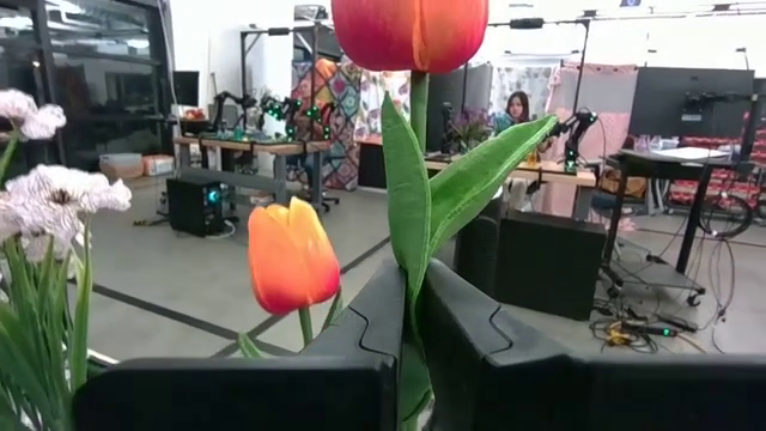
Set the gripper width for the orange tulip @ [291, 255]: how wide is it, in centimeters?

~3.2 cm

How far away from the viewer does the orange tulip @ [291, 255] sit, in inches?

~5.8 in

